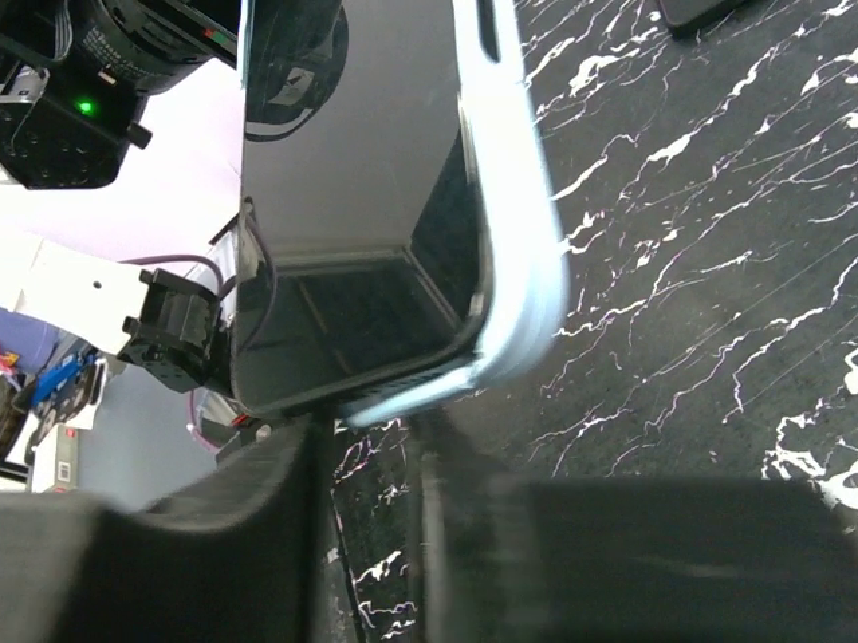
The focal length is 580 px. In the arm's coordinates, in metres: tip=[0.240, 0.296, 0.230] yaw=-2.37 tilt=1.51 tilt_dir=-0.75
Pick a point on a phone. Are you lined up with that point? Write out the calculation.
Phone: pixel (402, 261)
Going straight down, the gripper lands at: (658, 555)
Offset right in the image ≈ 0.049 m (as if seen from straight overhead; perspective puts the point's pixel left of the landing spot)
Offset up in the image ≈ -0.016 m (as if seen from straight overhead; perspective puts the point's pixel above the landing spot)
Image right, in the arm's axes = (cos(yaw), sin(yaw)) = (cos(-2.37), sin(-2.37)) = (-0.717, -0.697)
Image up, in the arm's axes = (-sin(yaw), cos(yaw)) = (0.697, -0.717)
Move = offset right × image right + offset up × image up = 0.049 × (-0.717, -0.697) + (-0.016) × (0.697, -0.717) = (-0.046, -0.023) m
Target = tip + move = (0.240, 0.296) + (-0.046, -0.023) = (0.194, 0.273) m
Distance to move = √((-0.046)² + (-0.023)²) = 0.051 m
Lined up (within 0.02 m)? 0.051 ≥ 0.02, so no
